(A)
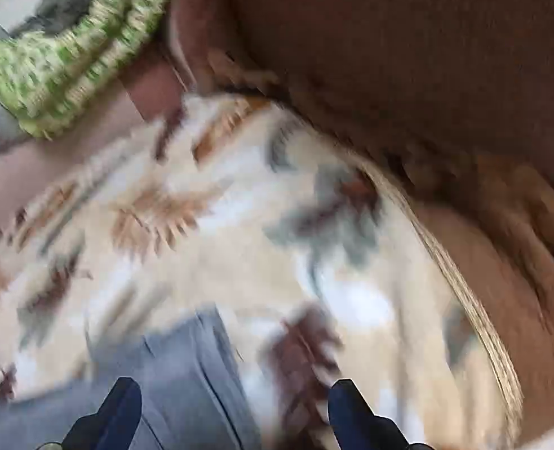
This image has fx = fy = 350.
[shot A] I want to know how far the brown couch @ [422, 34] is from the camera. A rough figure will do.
25 centimeters
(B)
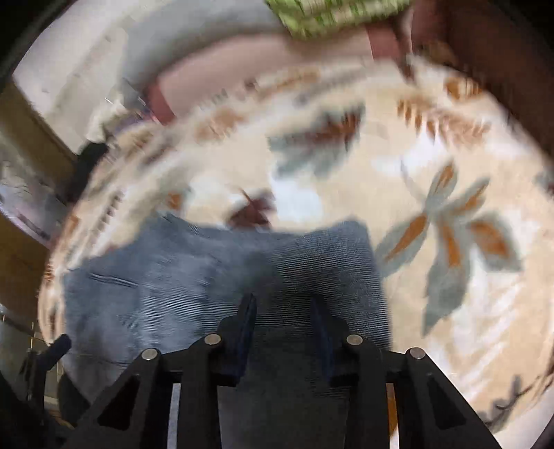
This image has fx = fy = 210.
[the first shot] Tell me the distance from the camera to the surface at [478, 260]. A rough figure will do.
23 centimeters
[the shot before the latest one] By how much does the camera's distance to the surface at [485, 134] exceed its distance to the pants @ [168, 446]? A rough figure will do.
5 centimeters
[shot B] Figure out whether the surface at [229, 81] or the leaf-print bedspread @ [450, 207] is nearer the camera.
the leaf-print bedspread @ [450, 207]
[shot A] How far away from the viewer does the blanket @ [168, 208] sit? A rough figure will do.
41 centimeters
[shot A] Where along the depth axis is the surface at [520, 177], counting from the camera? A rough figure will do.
22 centimeters
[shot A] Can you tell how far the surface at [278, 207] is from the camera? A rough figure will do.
34 centimeters
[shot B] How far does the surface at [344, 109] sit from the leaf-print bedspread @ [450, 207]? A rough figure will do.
20 centimeters
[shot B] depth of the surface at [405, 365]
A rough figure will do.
6 centimeters
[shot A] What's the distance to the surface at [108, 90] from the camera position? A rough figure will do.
61 centimeters
